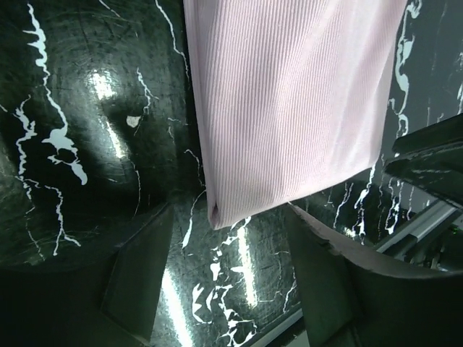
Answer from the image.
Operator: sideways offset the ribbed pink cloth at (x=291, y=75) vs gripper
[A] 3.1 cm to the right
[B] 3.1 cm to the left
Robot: [A] 3.1 cm to the right
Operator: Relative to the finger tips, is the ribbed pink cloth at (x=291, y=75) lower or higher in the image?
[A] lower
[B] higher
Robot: [B] higher
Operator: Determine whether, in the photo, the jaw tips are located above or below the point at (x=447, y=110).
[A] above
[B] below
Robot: [B] below
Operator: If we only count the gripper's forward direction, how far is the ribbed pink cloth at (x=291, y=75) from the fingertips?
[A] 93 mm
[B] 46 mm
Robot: [B] 46 mm
